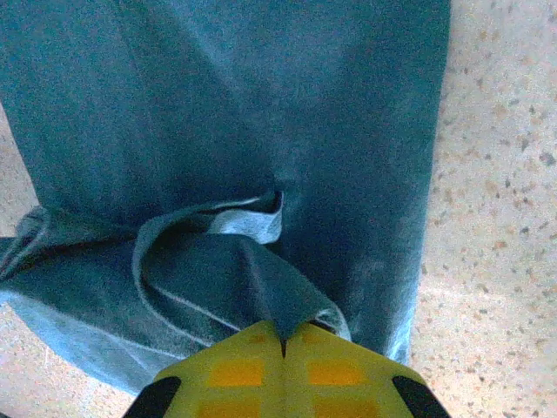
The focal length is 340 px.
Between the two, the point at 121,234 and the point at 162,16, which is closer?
the point at 162,16

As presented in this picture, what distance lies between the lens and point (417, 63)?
108 millimetres

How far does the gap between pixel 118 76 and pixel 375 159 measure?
12.1 cm

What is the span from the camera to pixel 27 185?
22.1 cm

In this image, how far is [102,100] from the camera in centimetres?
16.5

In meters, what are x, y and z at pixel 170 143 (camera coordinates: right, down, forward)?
(-0.050, -0.032, 0.156)

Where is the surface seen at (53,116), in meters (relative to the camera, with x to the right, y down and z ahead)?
(-0.123, -0.052, 0.183)

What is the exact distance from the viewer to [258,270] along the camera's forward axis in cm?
12.0

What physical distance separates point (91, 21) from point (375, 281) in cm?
16.8

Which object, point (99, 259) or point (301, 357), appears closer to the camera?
point (301, 357)

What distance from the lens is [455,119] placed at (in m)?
0.11

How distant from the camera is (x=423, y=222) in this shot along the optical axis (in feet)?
0.42

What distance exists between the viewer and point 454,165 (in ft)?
0.38

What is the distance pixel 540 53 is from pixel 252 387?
0.12m

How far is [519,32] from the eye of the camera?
0.10 meters

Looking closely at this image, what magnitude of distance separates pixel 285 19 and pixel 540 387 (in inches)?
6.74

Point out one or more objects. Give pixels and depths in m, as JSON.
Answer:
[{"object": "blue shirt", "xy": [287, 305], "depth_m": 0.097}]
